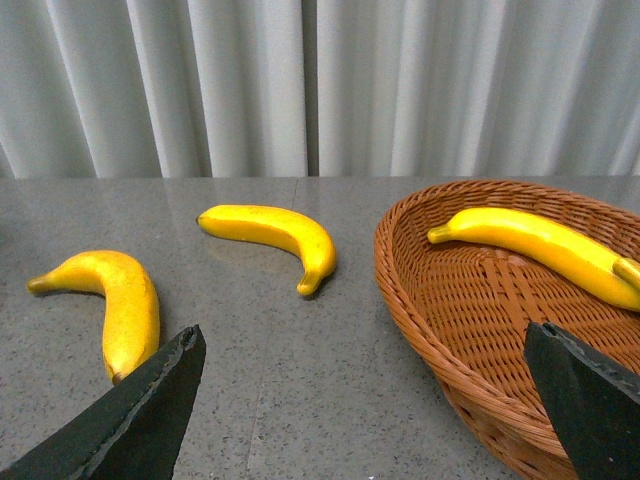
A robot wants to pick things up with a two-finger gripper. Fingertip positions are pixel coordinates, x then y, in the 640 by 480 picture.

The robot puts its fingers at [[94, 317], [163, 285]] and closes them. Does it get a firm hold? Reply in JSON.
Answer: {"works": true}

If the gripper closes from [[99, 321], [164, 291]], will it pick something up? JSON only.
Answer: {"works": true}

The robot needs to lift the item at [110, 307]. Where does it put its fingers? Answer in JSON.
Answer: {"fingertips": [[95, 318], [162, 285]]}

